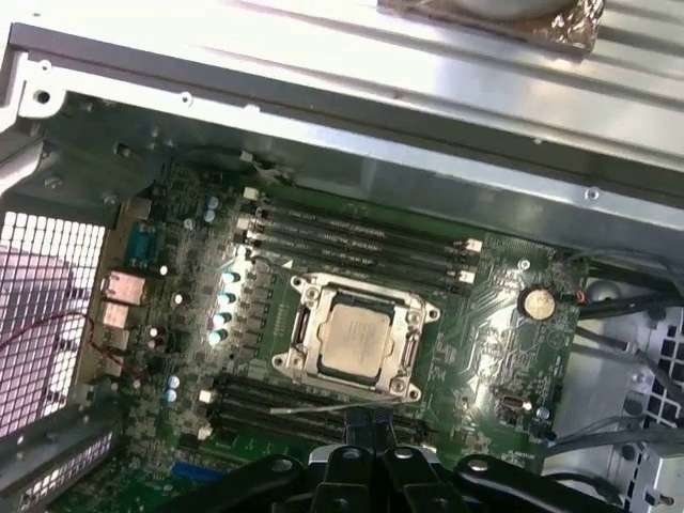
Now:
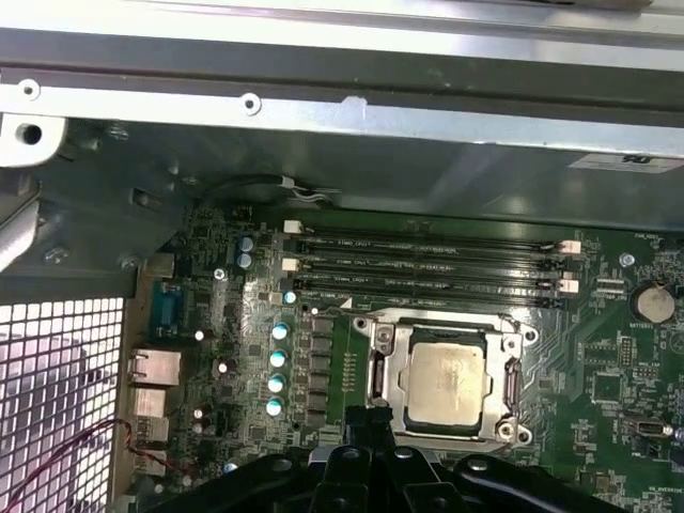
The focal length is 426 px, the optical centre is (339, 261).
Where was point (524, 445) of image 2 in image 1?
[413, 401]
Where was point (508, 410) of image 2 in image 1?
[403, 371]
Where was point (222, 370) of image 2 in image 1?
[178, 301]
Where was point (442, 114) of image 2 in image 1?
[308, 125]
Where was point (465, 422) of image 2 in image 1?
[367, 374]
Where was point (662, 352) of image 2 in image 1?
[539, 344]
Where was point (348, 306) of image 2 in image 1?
[289, 266]
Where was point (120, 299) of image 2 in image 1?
[102, 228]
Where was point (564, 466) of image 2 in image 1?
[444, 423]
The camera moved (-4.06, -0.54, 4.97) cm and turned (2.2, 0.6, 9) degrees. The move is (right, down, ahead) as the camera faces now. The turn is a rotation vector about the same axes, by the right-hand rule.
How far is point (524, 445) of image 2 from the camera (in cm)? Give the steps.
Same point in image 1: (413, 401)
Lens distortion: small
Without the rotation = (413, 401) rotated by (-2.2, -0.6, -9) degrees = (432, 406)
Parallax in x = 432 - 524 = -92 px
Pixels from centre = 432 - 339 = 93 px
Depth = (focal length × move right - pixels from centre × move ahead) / parallax = (426 × (-4.06) - 93 × 4.97) / (-92) = (-1729.56 - 462.21) / (-92) = -2191.77 / (-92) = 23.8 cm
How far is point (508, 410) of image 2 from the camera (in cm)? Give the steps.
Same point in image 1: (403, 371)
Lens distortion: small
Without the rotation = (403, 371) rotated by (-2.2, -0.6, -9) degrees = (417, 377)
Parallax in x = 417 - 508 = -91 px
Pixels from centre = 417 - 339 = 78 px
Depth = (focal length × move right - pixels from centre × move ahead) / parallax = (426 × (-4.06) - 78 × 4.97) / (-91) = (-1729.56 - 387.66) / (-91) = -2117.22 / (-91) = 23.3 cm
